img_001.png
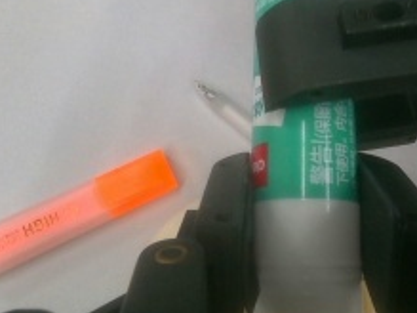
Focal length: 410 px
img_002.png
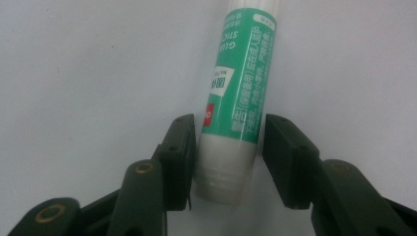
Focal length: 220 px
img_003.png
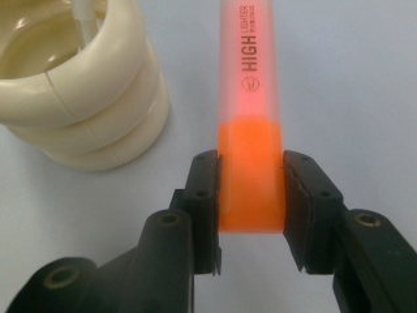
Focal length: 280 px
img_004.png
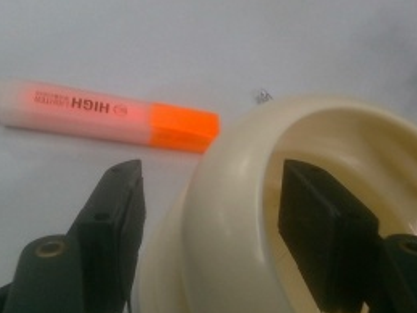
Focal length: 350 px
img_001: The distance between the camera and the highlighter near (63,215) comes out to 22.8 cm.
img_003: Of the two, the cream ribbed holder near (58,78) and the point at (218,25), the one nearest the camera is the cream ribbed holder near (58,78).
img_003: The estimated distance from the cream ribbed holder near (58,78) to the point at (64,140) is 4.4 cm.
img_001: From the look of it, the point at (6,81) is 26.0 cm from the camera.
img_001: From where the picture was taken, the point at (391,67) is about 7.9 cm away.
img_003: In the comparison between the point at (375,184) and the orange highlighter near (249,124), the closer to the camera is the orange highlighter near (249,124).
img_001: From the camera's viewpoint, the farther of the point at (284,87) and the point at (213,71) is the point at (213,71).
